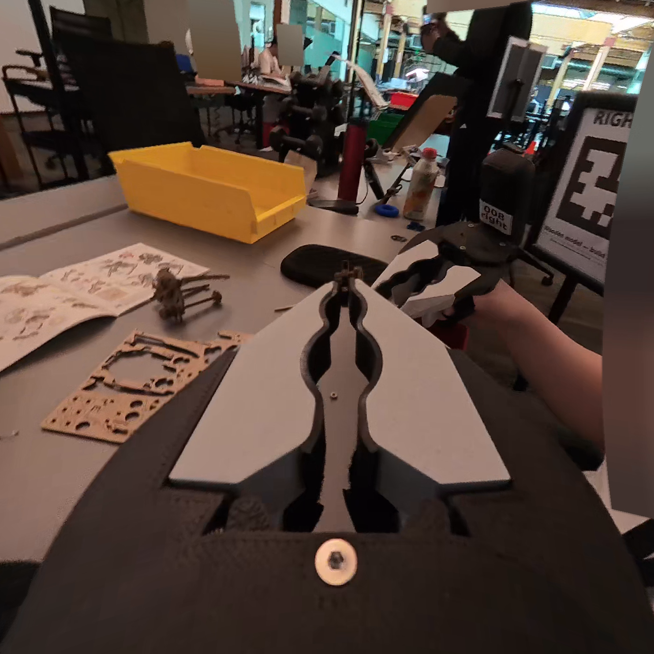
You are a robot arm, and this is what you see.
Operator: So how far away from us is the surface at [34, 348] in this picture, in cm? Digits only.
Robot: 36.4
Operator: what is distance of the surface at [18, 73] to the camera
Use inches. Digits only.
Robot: 152.3
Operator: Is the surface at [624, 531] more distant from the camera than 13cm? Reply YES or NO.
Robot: YES
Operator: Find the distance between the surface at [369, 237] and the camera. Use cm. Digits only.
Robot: 74.5
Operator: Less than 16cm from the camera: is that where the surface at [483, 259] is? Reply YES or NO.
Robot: NO
